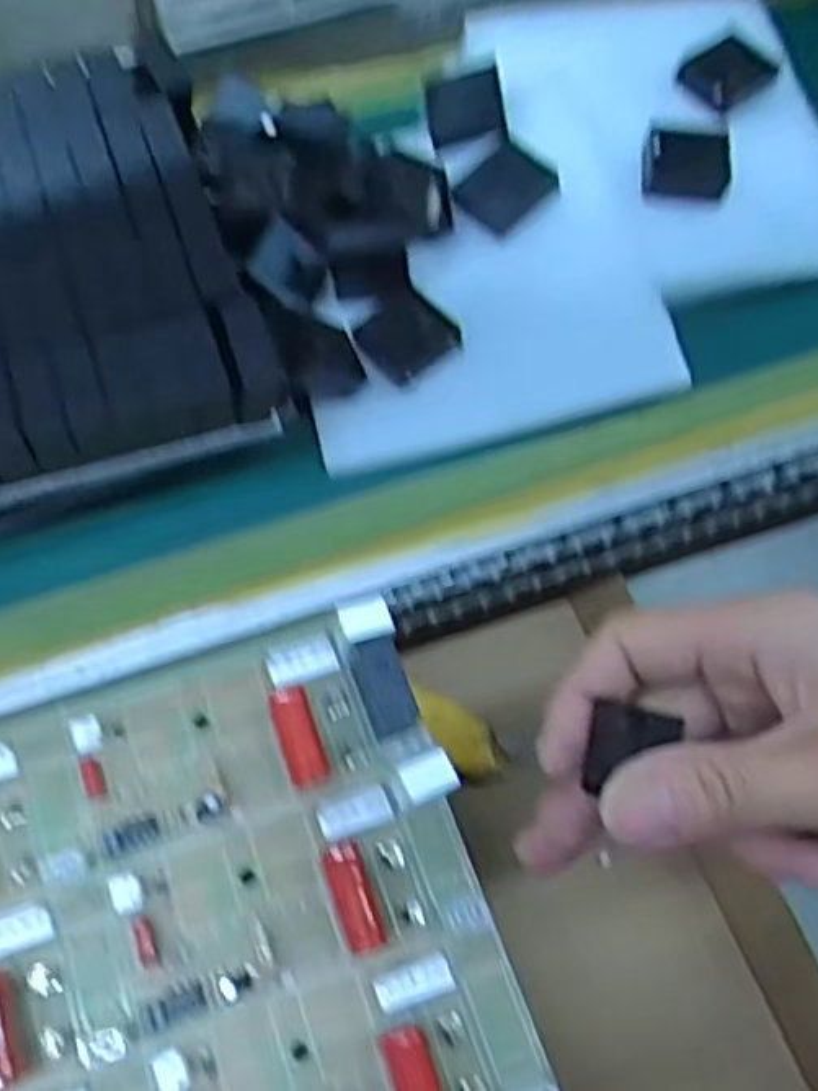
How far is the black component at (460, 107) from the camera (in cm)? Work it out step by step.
Opposite edges: (425, 116), (503, 99)
Real size ~ 2.7 cm
Size in pixels = sqrt((503 - 425)**2 + (116 - 99)**2) = 80 px
Focal length ~ 940 px
Depth = focal length * real size / size in pixels = 940 * 2.7 / 80 = 31.7 cm
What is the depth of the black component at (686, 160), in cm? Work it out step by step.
Opposite edges: (642, 165), (731, 165)
Real size ~ 2.9 cm
Size in pixels = 731 - 642 = 89 px
Depth = focal length * real size / size in pixels = 940 * 2.9 / 89 = 30.6 cm
